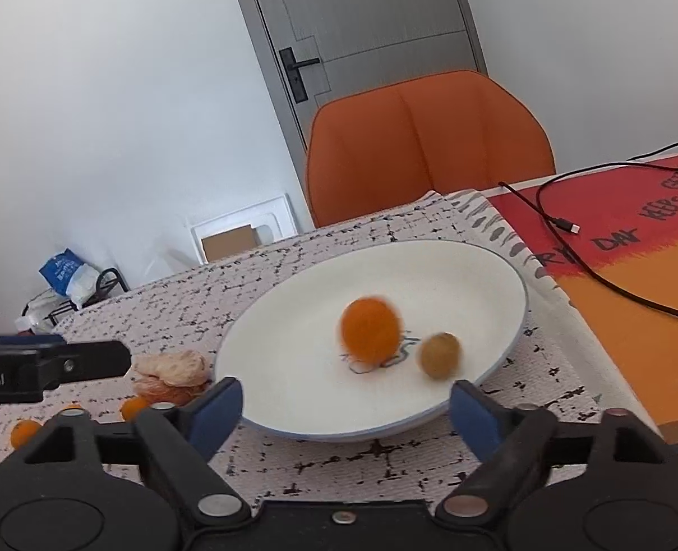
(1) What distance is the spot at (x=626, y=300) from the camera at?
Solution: Somewhere near 25.1 centimetres.
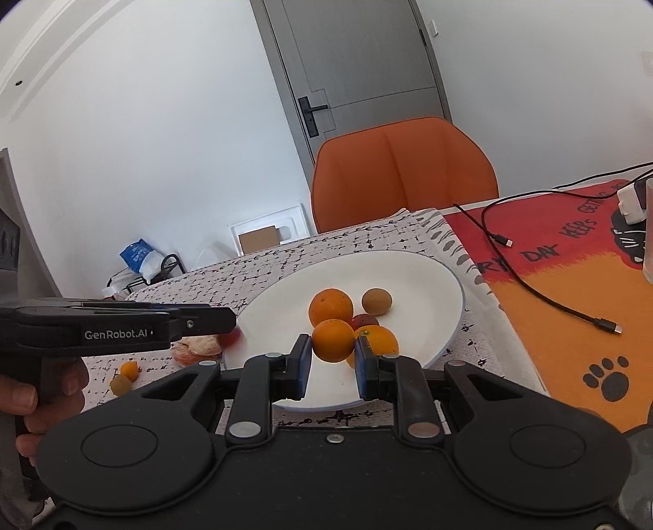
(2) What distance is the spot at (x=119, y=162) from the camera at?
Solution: Somewhere near 161.1 centimetres.
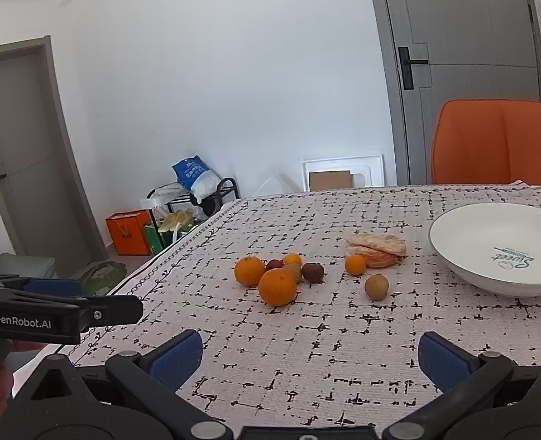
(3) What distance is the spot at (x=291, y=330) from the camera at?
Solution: Somewhere near 31.8 centimetres.
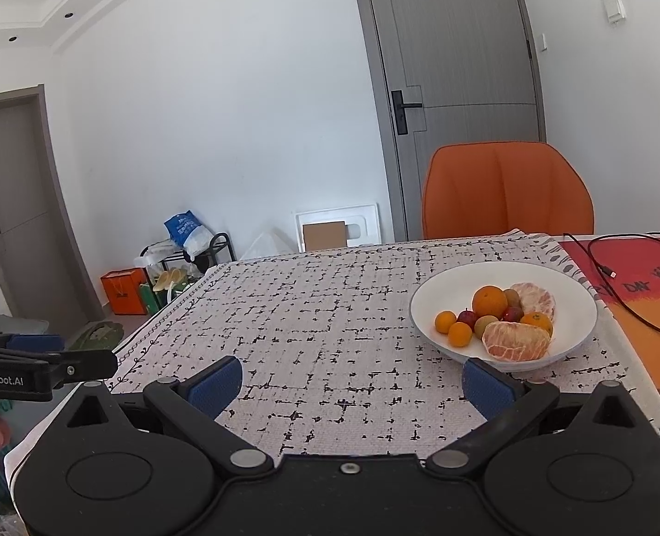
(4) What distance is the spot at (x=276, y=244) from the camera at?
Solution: Somewhere near 186.6 centimetres.
